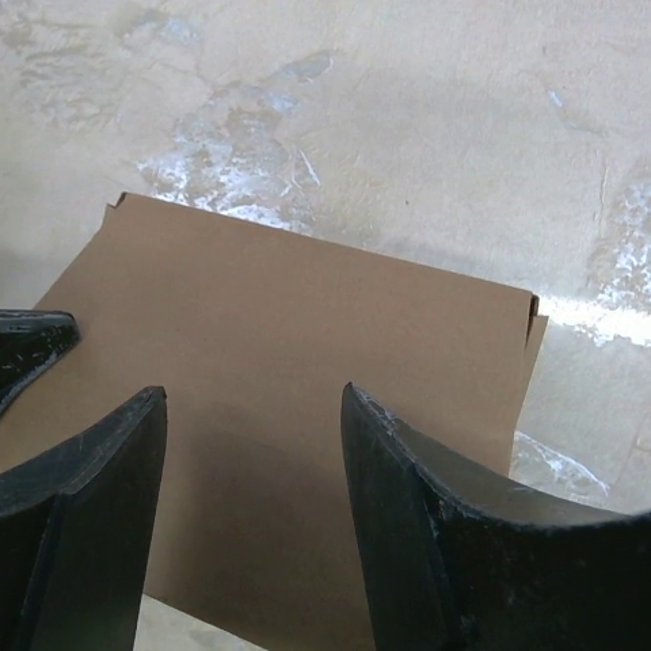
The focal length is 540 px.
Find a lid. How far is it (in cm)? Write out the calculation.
Pixel: (313, 339)
Opposite edges: (164, 602), (337, 244)
Size in the image = sqrt((337 - 164)**2 + (602 - 244)**2) = 398 px
True size ~ 13.6 cm
Distance = focal length * true size / size in the image = 540 * 13.6 / 398 = 18.5 cm
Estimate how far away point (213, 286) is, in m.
0.199
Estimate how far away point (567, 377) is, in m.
0.234
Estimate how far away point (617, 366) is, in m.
0.229
